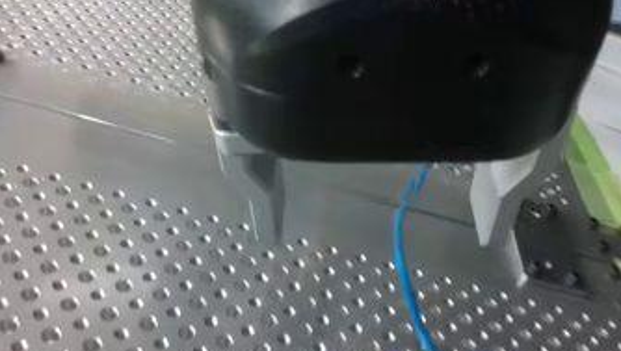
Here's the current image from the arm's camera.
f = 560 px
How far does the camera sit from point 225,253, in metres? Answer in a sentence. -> In this image, the depth of point 225,253 is roughly 0.346 metres.
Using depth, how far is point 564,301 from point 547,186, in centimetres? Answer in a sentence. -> The distance from point 564,301 to point 547,186 is 15.0 centimetres.
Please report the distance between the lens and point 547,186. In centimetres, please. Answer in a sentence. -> The camera is separated from point 547,186 by 50.6 centimetres.
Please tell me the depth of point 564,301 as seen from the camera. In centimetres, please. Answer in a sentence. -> From the viewpoint of this photo, point 564,301 is 38.5 centimetres away.
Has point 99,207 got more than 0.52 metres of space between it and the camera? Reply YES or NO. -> NO
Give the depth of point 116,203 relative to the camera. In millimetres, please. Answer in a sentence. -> The estimated depth of point 116,203 from the camera is 358 millimetres.
